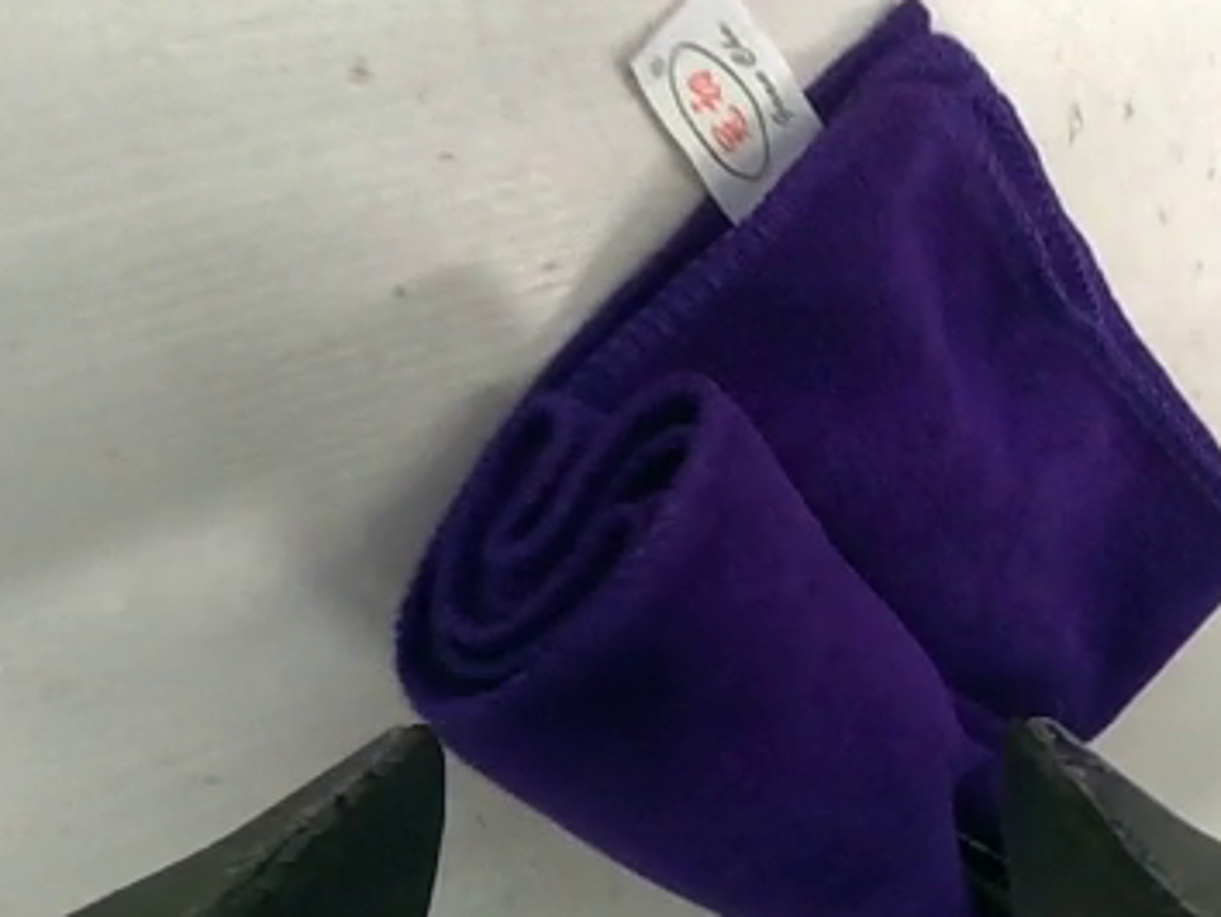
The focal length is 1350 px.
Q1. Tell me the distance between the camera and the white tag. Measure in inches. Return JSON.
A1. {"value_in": 8.3}

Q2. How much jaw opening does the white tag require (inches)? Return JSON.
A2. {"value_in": 1.2}

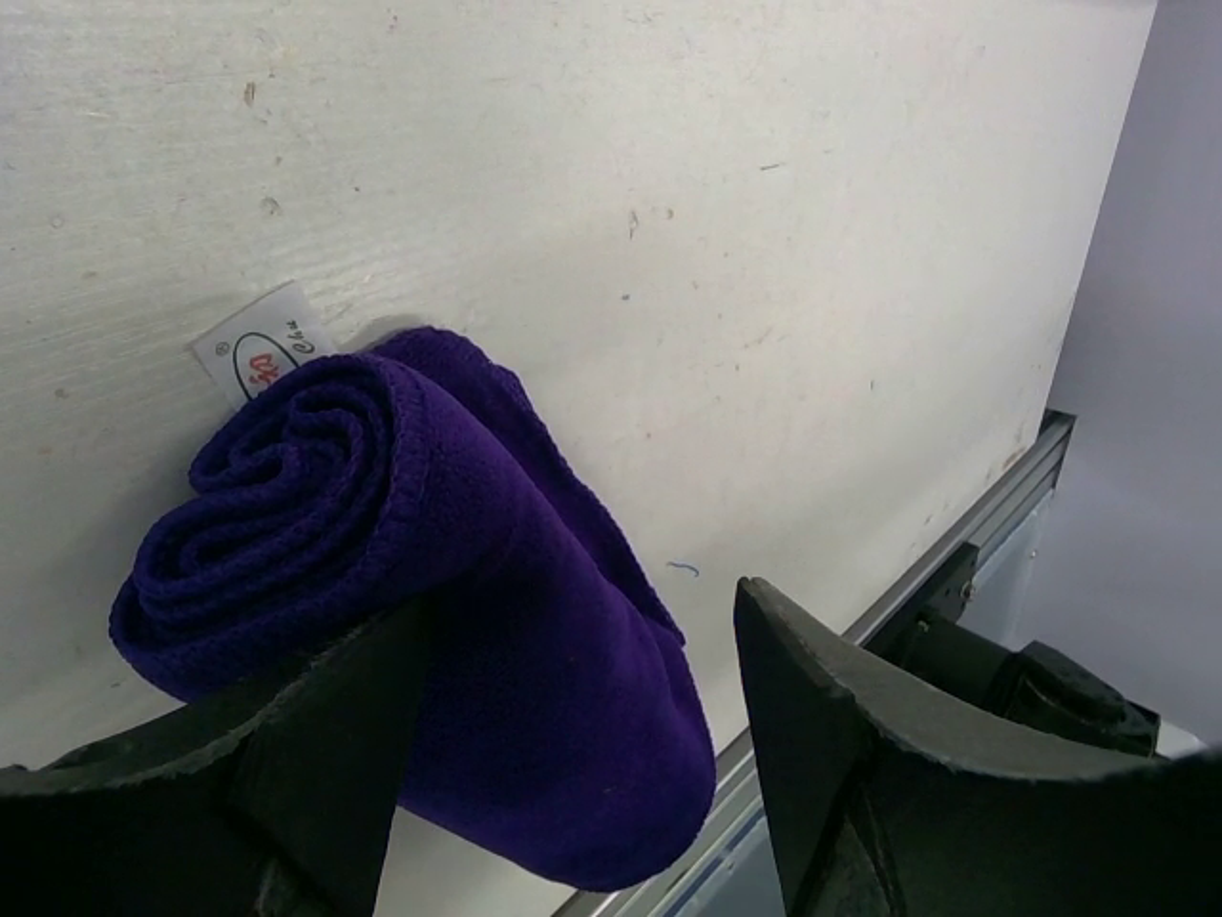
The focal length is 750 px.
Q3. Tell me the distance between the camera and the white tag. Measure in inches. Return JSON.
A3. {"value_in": 5.7}

